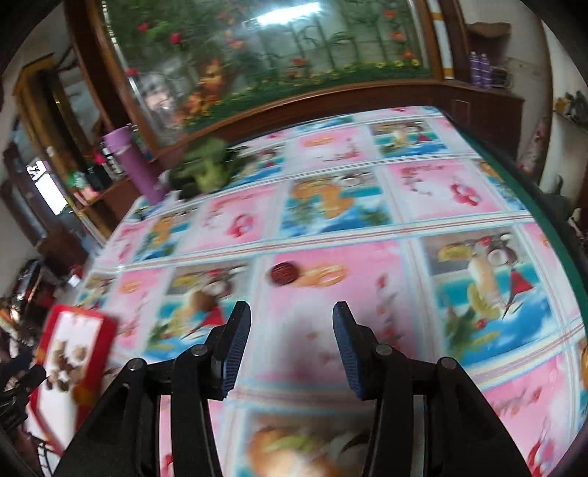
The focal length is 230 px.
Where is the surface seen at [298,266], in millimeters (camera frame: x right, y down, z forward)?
(6, 18, 214)

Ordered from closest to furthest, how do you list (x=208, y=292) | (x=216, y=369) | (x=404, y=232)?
(x=216, y=369)
(x=404, y=232)
(x=208, y=292)

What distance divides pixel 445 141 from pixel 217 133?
1.159 metres

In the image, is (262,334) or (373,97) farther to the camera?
(373,97)

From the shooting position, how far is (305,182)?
0.315m

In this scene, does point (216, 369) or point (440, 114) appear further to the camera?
point (440, 114)

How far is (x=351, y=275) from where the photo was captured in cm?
19.0

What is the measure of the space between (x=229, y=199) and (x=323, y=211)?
6.73 inches

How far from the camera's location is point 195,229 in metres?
0.323

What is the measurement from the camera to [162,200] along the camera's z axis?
18.50 inches

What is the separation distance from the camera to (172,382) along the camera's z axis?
5.5 cm

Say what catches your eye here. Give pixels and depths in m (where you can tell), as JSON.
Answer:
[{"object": "tray", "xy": [94, 343]}, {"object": "red date", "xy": [284, 272], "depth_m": 0.215}]

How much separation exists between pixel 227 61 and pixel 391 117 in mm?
1035

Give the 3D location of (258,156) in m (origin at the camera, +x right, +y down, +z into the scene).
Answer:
(-0.067, -0.185, 0.431)

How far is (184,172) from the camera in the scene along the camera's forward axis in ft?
1.129

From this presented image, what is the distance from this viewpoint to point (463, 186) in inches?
8.55

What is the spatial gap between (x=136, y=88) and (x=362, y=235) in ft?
5.277

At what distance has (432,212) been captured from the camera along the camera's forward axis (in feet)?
0.678
